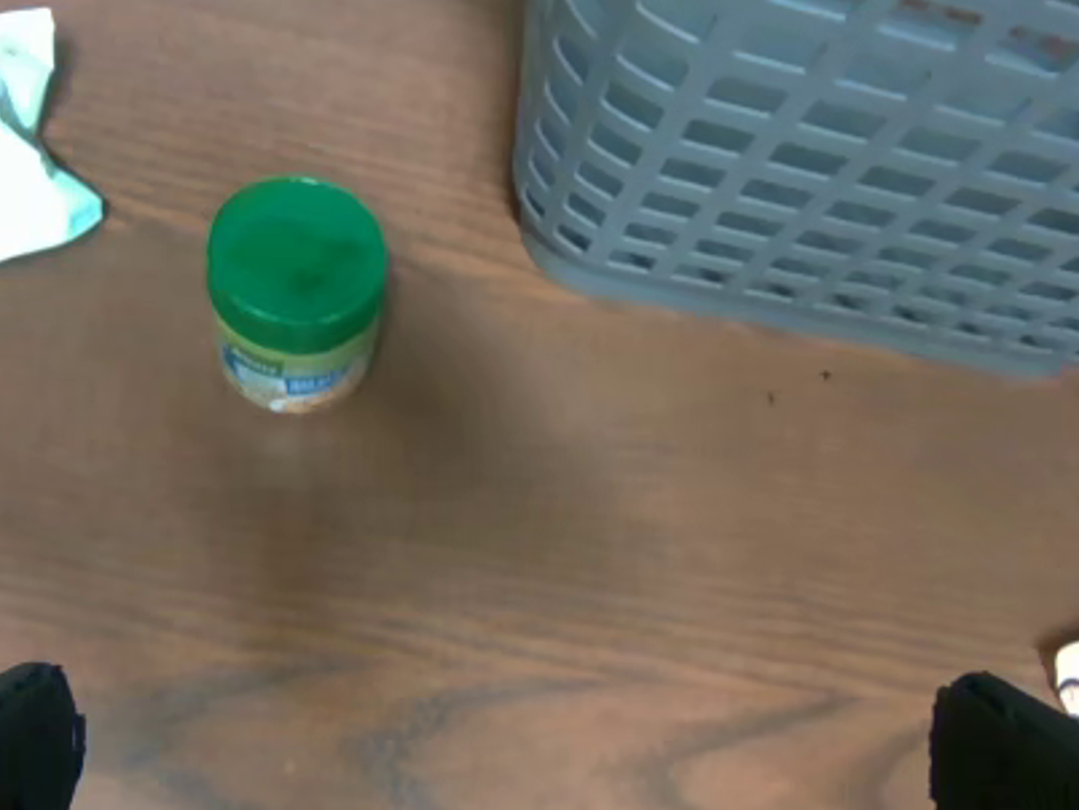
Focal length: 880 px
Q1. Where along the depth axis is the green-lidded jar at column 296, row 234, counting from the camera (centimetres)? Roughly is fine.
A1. 32 centimetres

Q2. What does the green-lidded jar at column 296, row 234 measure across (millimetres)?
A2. 61 millimetres

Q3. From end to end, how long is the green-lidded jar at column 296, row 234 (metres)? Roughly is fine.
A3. 0.10 metres

